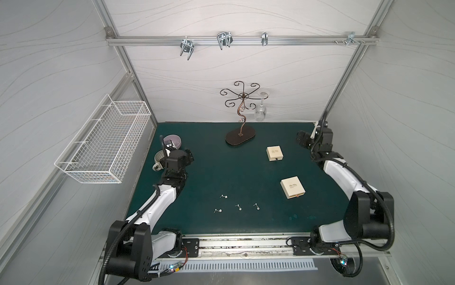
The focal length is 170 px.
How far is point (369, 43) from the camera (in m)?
0.82
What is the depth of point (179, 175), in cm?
65.5
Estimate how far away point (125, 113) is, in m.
0.82
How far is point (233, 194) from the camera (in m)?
0.90
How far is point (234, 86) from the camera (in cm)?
99.0
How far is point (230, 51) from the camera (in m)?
0.89
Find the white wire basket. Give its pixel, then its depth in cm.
(124, 125), 78.3 cm
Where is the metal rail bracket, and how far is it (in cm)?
(351, 38), 78.7 cm
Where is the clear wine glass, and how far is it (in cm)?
(261, 110), 98.3 cm
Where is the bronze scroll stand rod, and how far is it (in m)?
(244, 121), 1.073 m
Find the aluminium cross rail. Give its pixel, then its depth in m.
(237, 40), 0.809 m
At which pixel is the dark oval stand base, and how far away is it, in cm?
(236, 136), 114.3 cm
